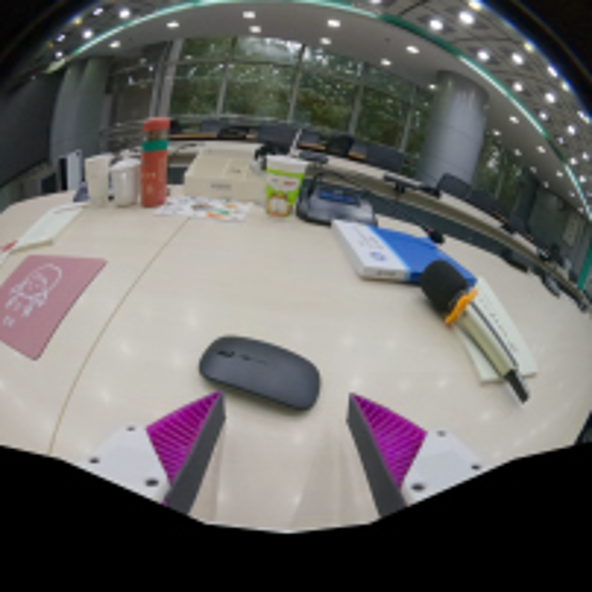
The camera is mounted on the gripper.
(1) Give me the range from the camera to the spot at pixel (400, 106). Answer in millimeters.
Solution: 4001 millimeters.
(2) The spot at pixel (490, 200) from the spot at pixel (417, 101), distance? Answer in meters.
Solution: 2.724 meters.
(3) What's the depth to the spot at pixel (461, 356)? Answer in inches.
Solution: 12.0 inches.
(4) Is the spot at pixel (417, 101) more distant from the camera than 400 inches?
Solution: No.
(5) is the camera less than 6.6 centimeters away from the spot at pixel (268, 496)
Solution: No.
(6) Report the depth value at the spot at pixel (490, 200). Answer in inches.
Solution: 133.8 inches.
